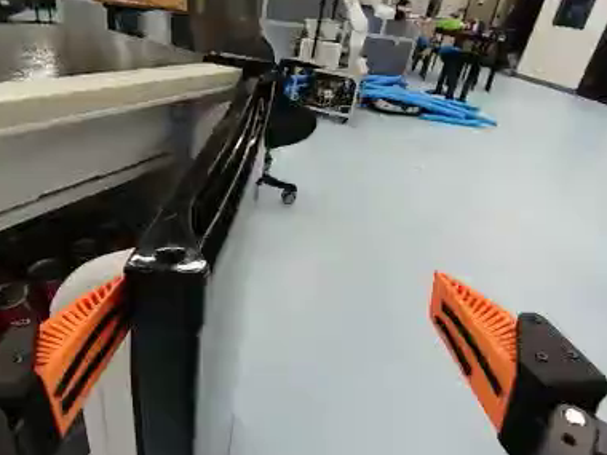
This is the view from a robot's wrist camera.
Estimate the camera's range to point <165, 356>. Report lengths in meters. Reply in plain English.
Approximately 0.18m.

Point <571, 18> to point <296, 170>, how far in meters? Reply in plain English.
About 7.73m apart.

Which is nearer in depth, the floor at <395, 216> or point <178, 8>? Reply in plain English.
The floor at <395, 216> sits closer.

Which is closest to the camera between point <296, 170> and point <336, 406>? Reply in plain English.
It's point <336, 406>.

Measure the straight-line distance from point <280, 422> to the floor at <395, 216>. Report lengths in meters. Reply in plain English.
About 1.27m, straight-line.

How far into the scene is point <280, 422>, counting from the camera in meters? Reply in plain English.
That's 0.94m.

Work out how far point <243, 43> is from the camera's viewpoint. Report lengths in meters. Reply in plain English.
Around 1.66m.

